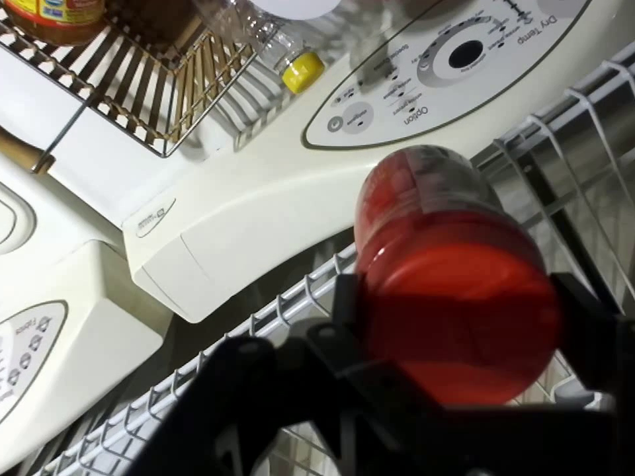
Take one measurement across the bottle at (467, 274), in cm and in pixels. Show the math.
Actual size ≈ 5.6 cm
Edges: (360, 278), (544, 272)
Apparent size = √((544 − 360)² + (278 − 272)²) = 184 px
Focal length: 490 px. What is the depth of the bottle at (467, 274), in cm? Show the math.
Depth = focal length × actual size ÷ apparent size = 490 × 5.6 ÷ 184 = 14.9 cm
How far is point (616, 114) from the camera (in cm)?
28.4
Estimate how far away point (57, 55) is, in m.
0.421
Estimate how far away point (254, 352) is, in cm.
11.2
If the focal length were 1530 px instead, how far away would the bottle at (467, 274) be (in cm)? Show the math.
Depth = focal length × actual size ÷ apparent size = 1530 × 5.6 ÷ 184 = 46.6 cm
